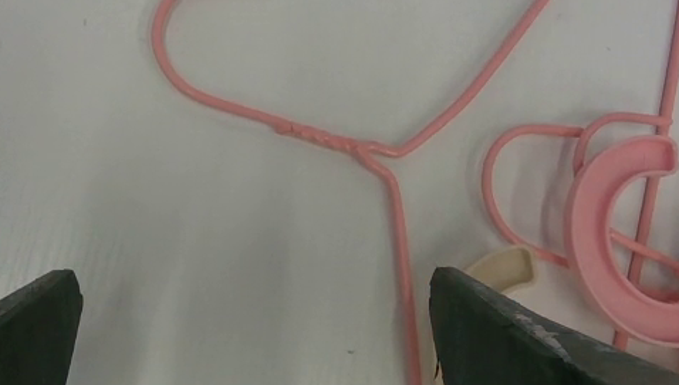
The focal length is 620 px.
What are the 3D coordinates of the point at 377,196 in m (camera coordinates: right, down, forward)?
(0.013, 0.002, 0.236)

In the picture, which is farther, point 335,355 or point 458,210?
point 458,210

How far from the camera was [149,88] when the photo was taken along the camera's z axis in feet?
0.716

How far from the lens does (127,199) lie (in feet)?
0.682

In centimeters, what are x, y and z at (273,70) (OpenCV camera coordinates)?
(-2.6, -4.6, 23.4)

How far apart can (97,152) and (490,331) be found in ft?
0.497

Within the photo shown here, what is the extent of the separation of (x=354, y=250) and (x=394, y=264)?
0.053 feet

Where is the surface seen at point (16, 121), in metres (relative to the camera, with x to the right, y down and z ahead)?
(-0.112, -0.025, 0.201)

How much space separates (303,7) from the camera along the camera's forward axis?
24.3cm

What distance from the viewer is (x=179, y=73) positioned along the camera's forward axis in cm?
22.3

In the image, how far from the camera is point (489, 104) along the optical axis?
0.259 metres

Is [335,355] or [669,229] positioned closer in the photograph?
[335,355]

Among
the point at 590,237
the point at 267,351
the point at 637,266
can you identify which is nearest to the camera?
the point at 267,351

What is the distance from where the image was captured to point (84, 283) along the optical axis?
0.198 m

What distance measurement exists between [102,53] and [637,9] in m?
0.231

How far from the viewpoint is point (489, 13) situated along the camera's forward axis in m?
0.268

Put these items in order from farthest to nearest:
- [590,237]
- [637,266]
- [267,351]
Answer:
1. [637,266]
2. [590,237]
3. [267,351]

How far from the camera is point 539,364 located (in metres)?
0.096

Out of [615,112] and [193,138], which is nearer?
[193,138]

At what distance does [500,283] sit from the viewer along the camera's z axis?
0.766 ft

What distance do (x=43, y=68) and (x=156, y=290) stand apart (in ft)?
0.292

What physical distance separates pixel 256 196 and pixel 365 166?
1.73 inches

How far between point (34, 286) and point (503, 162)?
18.7cm
